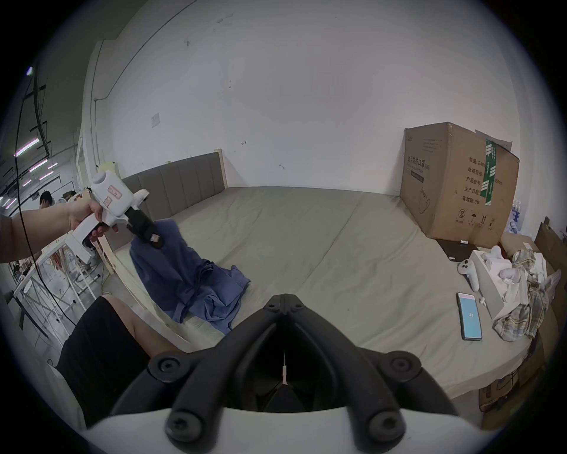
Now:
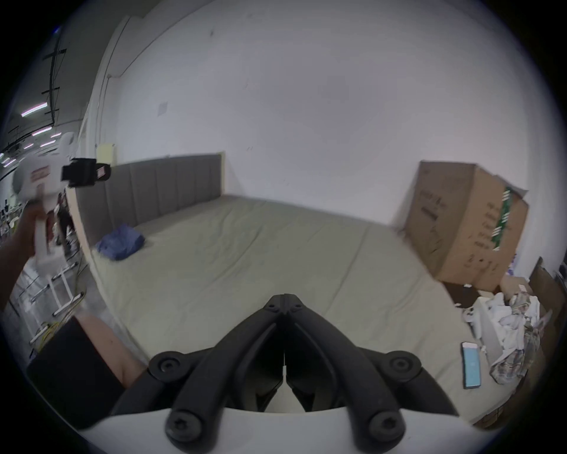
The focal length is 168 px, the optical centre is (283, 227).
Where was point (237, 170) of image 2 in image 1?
[235, 164]
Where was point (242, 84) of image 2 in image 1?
[226, 84]
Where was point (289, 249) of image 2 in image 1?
[286, 223]
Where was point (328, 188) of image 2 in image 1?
[321, 167]
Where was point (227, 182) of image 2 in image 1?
[228, 176]
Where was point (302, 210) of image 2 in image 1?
[299, 190]
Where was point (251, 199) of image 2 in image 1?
[252, 187]
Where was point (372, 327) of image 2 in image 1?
[359, 277]
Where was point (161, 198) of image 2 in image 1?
[170, 200]
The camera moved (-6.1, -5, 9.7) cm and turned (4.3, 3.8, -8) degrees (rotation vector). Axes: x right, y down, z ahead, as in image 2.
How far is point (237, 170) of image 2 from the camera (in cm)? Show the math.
In image 1: (235, 164)
Lens distortion: small
With the camera's turn undone = (235, 164) rotated by (-4.3, -3.8, 8) degrees = (233, 170)
Disparity in x = 233 - 237 = -4 px, too small to triangulate
Depth by eye: about 134.5 cm
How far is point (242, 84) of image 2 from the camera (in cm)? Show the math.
In image 1: (226, 84)
Lens distortion: too large to triangulate
Depth by eye: about 103.8 cm
